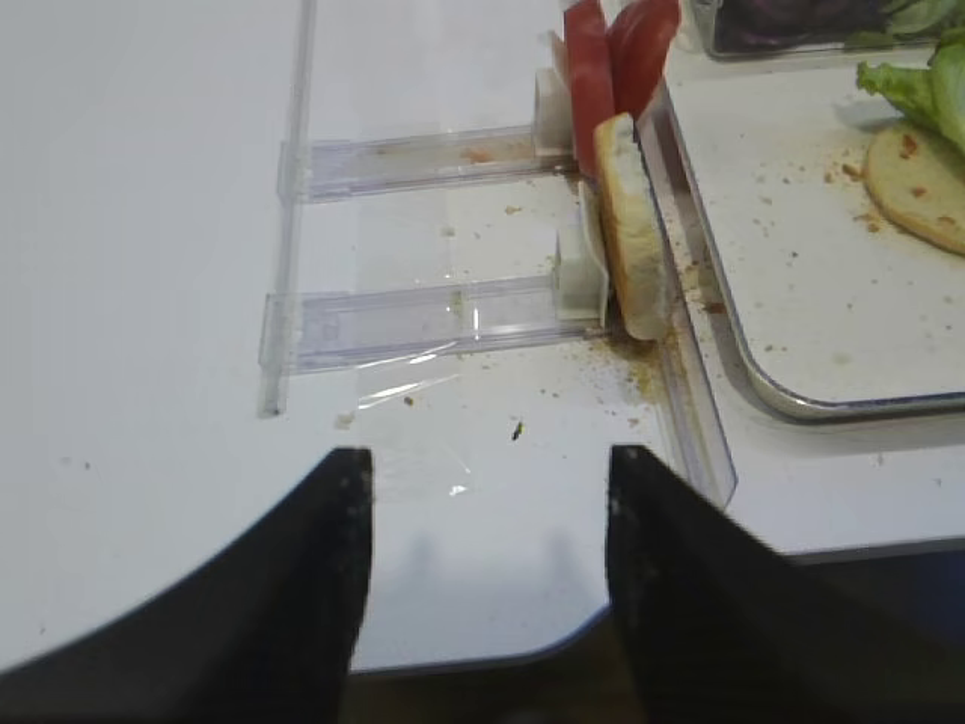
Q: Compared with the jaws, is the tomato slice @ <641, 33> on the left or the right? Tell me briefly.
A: Going by the photo, right.
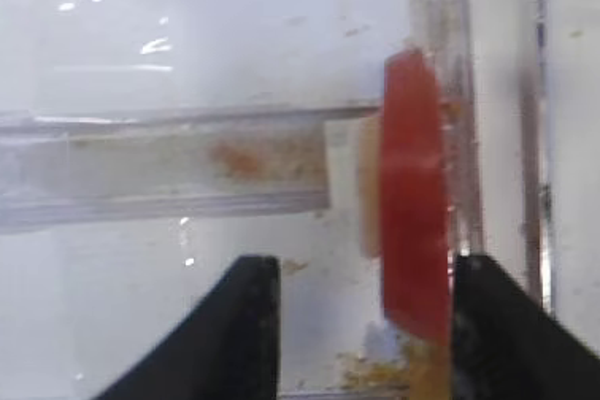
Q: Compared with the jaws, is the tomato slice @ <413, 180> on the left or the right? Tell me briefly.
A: Going by the photo, right.
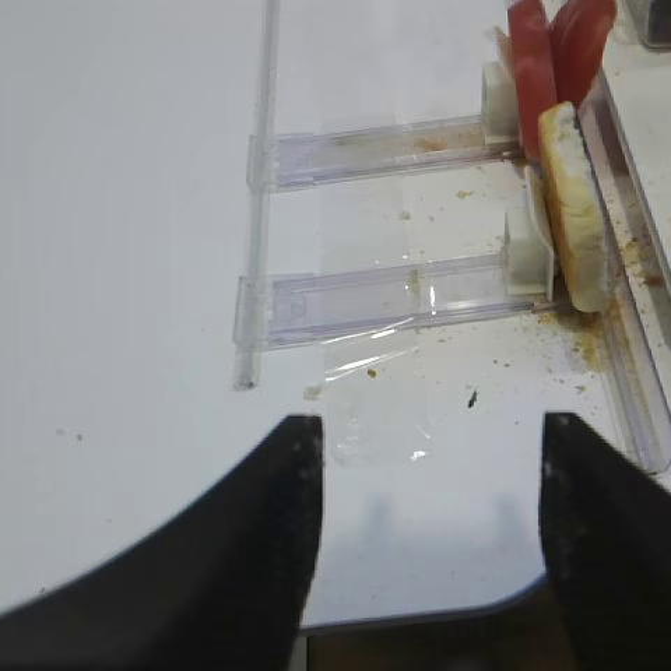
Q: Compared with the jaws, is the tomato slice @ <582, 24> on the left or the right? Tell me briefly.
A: Going by the photo, right.
